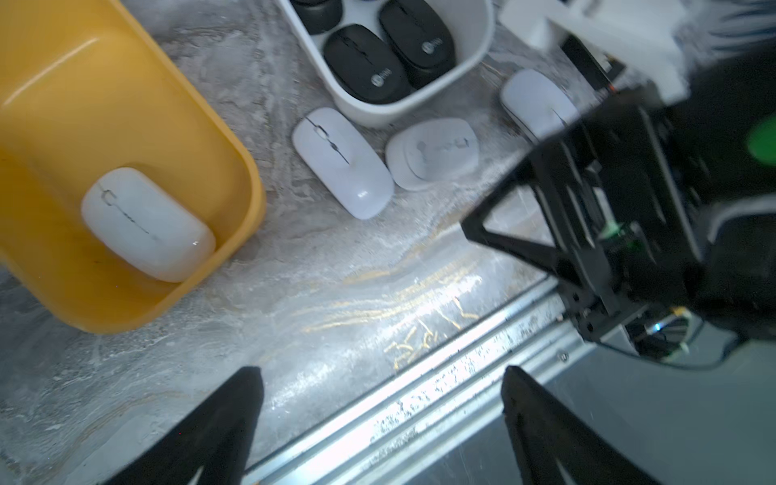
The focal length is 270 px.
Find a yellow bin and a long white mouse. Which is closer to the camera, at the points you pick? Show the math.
Yellow bin: pixel (101, 108), depth ≈ 24.8 cm
Long white mouse: pixel (534, 102), depth ≈ 29.3 cm
Compare the depths: 24.8 < 29.3
Answer: yellow bin
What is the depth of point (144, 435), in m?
0.242
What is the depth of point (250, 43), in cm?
27.0
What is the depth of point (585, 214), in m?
0.134
